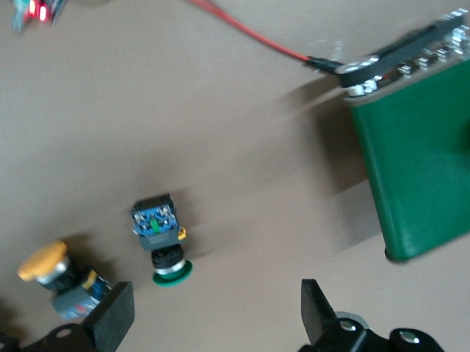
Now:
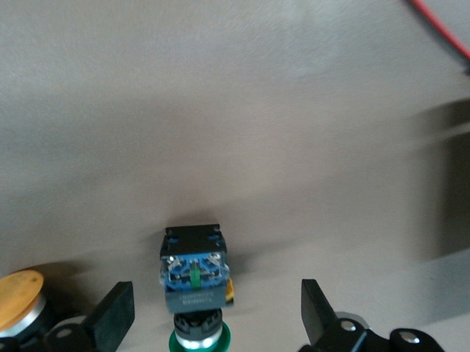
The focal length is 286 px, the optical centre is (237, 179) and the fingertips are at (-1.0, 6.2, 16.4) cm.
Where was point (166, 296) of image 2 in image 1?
[139, 240]
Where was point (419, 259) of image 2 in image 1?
[324, 196]
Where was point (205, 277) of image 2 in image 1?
[161, 224]
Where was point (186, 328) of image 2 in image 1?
[158, 261]
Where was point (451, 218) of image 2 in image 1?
[337, 164]
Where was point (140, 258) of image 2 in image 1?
[124, 225]
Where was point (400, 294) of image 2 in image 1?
[318, 227]
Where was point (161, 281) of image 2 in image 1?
[134, 230]
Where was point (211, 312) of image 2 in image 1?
[171, 248]
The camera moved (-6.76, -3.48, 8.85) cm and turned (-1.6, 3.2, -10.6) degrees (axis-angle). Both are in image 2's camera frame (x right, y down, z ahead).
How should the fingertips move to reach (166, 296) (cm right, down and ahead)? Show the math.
Match in image 1: (139, 240)
Lens distortion: small
With the camera's turn undone = (139, 240) rotated by (1.6, -3.2, 10.6) degrees = (112, 212)
Shift in y = 212 - 296 = -84 px
Pixels from centre = 212 - 179 = 33 px
Depth = (focal length * move down - pixels from centre * move ahead) / shift = (286 * (-3.48) - 33 * 8.85) / (-84) = (-995.28 - 292.05) / (-84) = -1287.33 / (-84) = 15.3 cm
Right of the camera = (x - centre x) * depth / focal length = (166 - 237) * 15.3 / 286 = -3.8 cm
Down from the camera = (y - centre y) * depth / focal length = (296 - 179) * 15.3 / 286 = 6.3 cm
From the fingertips = (right, down, depth) - fingertips = (-3.8, 6.3, 15.3) - (-1.0, 6.2, 16.4) = (-2.8, 0.1, -1.1) cm
Would the fingertips close on that exact spot? maybe
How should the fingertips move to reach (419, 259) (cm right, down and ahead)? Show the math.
Match in image 1: (324, 196)
Lens distortion: small
With the camera's turn undone = (324, 196) rotated by (1.6, -3.2, 10.6) degrees = (303, 202)
Shift in x = 303 - 419 = -116 px
Pixels from centre = 303 - 237 = 66 px
Depth = (focal length * move right - pixels from centre * move ahead) / shift = (286 * (-6.76) - 66 * 8.85) / (-116) = (-1933.36 - 584.1) / (-116) = -2517.46 / (-116) = 21.7 cm
Right of the camera ≈ 14.1 cm
Down from the camera ≈ 6.1 cm
From the fingertips = (right, down, depth) - fingertips = (14.1, 6.1, 21.7) - (-1.0, 6.2, 16.4) = (15.1, -0.1, 5.3) cm
Would the fingertips close on that exact spot? no
